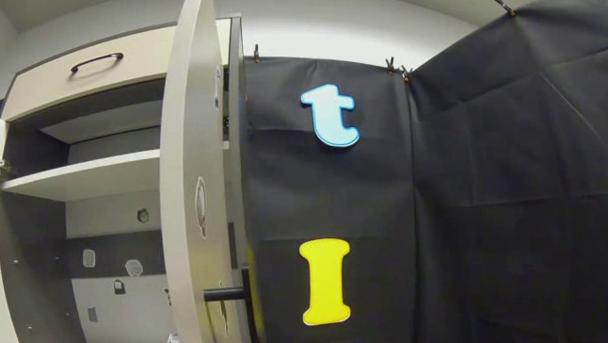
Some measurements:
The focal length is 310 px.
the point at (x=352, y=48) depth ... 130.3 centimeters
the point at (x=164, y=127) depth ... 18.0 centimeters
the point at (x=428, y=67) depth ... 110.6 centimeters
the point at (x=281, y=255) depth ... 93.4 centimeters
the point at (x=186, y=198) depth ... 17.8 centimeters
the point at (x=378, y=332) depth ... 91.4 centimeters
